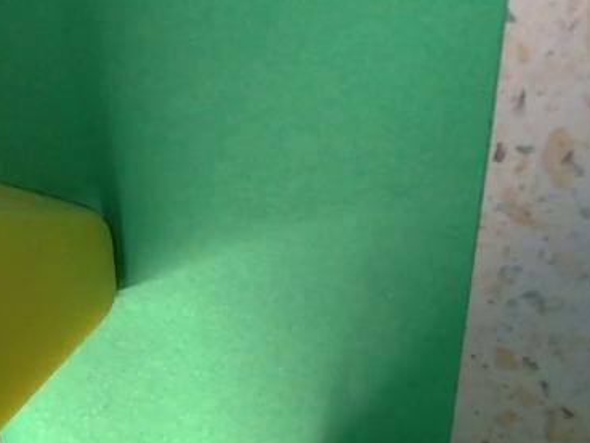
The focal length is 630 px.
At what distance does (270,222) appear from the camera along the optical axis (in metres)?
0.086

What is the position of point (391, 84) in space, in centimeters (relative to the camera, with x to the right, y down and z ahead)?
(1.1, -1.5, 7.3)

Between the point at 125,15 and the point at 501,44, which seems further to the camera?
the point at 125,15

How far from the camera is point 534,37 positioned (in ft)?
0.209

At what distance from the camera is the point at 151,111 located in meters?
0.093

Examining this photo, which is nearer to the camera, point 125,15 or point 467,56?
point 467,56

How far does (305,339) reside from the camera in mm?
86

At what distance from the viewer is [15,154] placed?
0.107 metres

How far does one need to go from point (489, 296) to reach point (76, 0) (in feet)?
0.233

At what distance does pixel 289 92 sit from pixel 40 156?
0.155 feet

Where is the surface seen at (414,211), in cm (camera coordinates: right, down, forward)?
(1.4, -0.1, 7.4)

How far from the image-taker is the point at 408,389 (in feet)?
0.259

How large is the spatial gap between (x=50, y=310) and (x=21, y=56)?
4.3 centimetres

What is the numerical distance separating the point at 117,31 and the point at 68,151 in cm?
2.1

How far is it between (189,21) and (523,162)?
4.7 cm

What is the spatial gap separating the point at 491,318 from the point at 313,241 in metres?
0.025

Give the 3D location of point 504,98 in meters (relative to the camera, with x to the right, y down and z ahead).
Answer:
(0.022, -0.013, 0.067)

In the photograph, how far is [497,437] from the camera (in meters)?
0.072

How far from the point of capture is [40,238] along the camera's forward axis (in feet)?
0.259

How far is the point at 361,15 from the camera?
7.4cm
